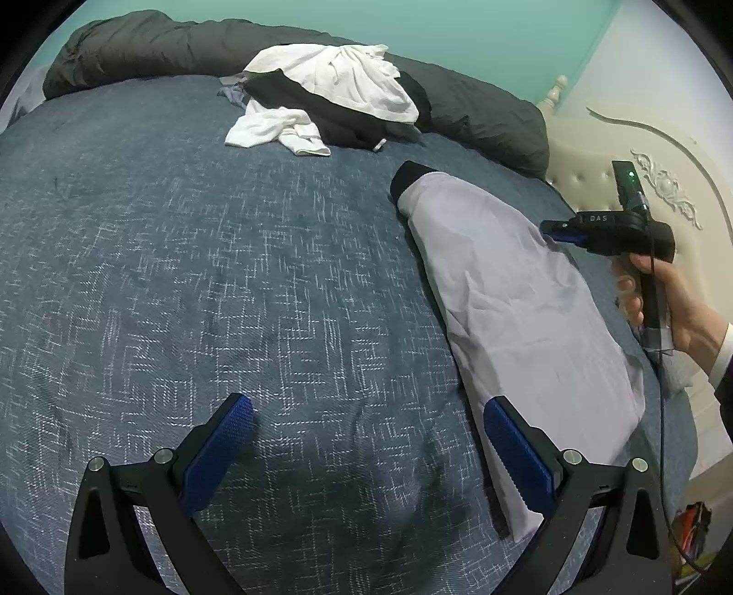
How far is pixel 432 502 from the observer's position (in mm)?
137

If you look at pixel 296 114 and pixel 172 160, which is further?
pixel 296 114

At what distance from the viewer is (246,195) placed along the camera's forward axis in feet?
0.711

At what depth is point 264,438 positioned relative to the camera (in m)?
0.125

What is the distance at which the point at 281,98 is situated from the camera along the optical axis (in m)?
0.304

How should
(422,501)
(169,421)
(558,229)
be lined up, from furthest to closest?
(558,229), (422,501), (169,421)

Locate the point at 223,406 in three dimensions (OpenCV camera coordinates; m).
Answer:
(-0.053, 0.036, 0.093)

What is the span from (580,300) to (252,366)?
0.902 ft

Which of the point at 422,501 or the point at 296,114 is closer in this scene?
the point at 422,501

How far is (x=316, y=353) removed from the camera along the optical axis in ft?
0.535

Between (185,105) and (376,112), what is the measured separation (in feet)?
1.056

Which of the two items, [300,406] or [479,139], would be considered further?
[479,139]

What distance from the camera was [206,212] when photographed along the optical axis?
7.36 inches

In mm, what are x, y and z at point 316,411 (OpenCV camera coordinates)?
(-26, 54, 144)

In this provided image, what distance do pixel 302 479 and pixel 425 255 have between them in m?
0.189

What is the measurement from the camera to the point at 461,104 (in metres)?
0.577

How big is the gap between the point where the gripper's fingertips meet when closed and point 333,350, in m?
0.044

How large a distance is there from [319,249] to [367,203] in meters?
0.101

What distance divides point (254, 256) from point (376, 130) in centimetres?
31.9

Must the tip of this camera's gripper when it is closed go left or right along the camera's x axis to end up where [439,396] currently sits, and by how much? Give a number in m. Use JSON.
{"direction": "right", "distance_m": 0.050}

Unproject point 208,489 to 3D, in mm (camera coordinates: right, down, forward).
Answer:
(-49, 56, 66)

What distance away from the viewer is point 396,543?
0.114 meters

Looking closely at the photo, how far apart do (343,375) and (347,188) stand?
21.0cm

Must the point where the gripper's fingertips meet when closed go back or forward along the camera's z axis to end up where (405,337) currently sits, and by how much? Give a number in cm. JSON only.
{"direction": "forward", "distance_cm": 6.6}

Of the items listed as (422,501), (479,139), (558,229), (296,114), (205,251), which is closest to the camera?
(422,501)

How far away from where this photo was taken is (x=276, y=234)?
0.204 metres

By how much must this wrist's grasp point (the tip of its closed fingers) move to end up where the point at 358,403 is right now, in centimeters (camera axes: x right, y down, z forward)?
(-0.4, 1.8, 2.6)
